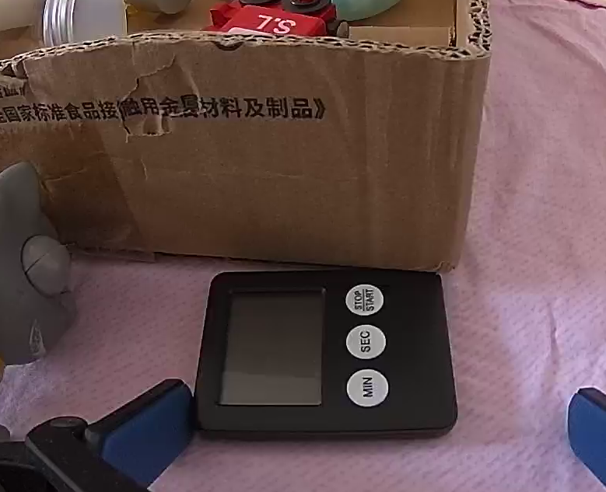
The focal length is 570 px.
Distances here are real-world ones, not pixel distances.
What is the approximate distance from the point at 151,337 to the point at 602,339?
0.439 feet

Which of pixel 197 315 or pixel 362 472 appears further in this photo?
pixel 197 315

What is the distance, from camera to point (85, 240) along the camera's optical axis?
181mm

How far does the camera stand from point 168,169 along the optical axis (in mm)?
151

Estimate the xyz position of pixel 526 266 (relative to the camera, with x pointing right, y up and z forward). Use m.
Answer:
(0.070, -0.007, 0.172)

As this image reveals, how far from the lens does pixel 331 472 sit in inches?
5.38

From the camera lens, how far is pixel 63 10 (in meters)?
0.193

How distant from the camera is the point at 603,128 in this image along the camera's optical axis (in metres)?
0.215

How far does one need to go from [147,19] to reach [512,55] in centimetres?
18.5

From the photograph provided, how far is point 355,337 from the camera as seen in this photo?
15.4cm

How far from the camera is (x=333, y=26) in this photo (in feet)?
0.667

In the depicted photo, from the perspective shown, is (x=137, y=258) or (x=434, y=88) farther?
(x=137, y=258)

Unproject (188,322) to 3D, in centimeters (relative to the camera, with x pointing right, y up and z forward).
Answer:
(-3.4, -2.3, 17.0)

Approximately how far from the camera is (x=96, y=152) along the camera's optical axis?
5.93 inches

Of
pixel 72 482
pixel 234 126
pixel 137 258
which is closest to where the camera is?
pixel 72 482

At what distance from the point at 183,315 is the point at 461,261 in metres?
0.087

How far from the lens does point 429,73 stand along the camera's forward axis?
0.116 meters

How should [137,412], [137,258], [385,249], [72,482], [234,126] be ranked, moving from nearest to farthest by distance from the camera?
[72,482]
[137,412]
[234,126]
[385,249]
[137,258]

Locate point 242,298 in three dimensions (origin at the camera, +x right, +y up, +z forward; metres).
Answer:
(-0.018, -0.015, 0.166)

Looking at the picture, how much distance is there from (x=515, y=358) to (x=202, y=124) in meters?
0.105

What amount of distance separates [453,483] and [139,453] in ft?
0.249

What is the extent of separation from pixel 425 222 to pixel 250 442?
7.4cm

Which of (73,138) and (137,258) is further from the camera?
(137,258)
